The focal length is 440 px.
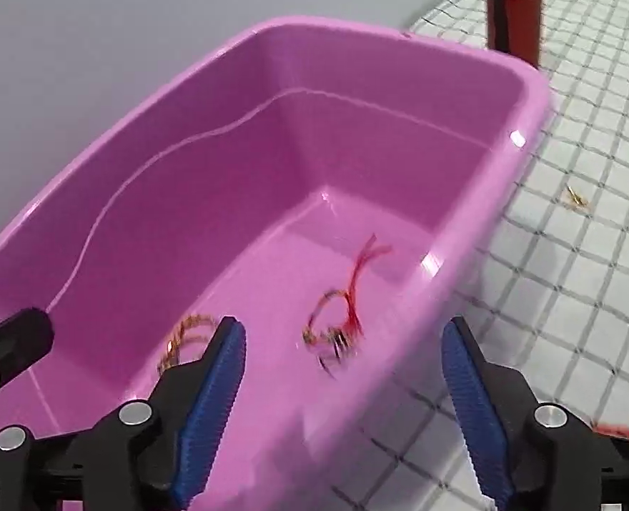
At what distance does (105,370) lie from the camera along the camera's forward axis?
34.4 centimetres

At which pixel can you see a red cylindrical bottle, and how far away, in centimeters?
[514,2], 39.9 centimeters

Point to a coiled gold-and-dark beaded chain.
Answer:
[182,339]

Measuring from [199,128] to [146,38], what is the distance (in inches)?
4.86

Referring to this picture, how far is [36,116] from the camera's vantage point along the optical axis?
0.31 metres

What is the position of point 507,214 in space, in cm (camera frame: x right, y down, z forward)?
(18.4, -3.7, 39.1)

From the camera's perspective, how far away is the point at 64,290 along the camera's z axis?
291 millimetres

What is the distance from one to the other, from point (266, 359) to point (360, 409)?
0.23 metres

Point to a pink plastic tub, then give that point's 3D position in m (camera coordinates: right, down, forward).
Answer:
(170, 141), at (-0.111, -0.085, 0.317)

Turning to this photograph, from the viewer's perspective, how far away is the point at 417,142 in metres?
0.32

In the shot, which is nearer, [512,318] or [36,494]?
[36,494]

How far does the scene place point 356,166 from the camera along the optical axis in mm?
396

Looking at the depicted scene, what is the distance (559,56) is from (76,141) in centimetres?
62.7

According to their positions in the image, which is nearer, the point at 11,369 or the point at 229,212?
the point at 11,369

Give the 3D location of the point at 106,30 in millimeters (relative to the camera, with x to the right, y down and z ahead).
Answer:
(-188, -194, 321)

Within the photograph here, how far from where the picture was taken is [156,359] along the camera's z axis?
0.38 m

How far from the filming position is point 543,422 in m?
0.07

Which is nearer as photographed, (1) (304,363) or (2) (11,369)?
(2) (11,369)

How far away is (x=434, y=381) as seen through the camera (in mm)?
320

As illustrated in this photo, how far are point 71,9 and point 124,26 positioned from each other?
0.06 m
